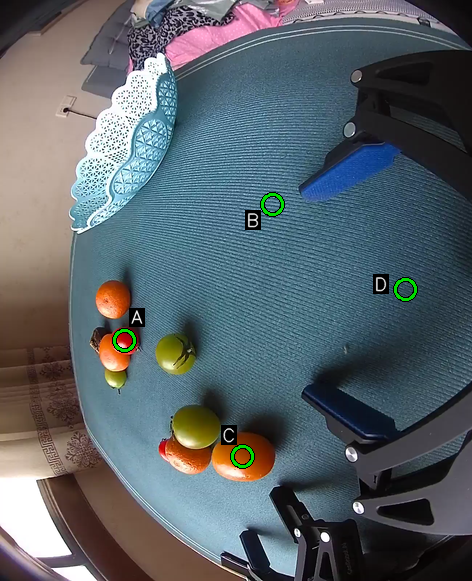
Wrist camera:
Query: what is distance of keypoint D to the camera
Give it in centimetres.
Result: Approximately 8.3 centimeters
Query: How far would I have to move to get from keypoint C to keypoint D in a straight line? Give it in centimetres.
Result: Approximately 12.5 centimeters
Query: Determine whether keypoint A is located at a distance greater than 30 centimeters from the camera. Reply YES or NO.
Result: NO
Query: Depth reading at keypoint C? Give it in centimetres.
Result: Approximately 10.5 centimeters
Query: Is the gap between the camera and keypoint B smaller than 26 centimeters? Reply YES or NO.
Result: YES
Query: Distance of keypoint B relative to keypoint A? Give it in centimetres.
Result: Approximately 17.4 centimeters
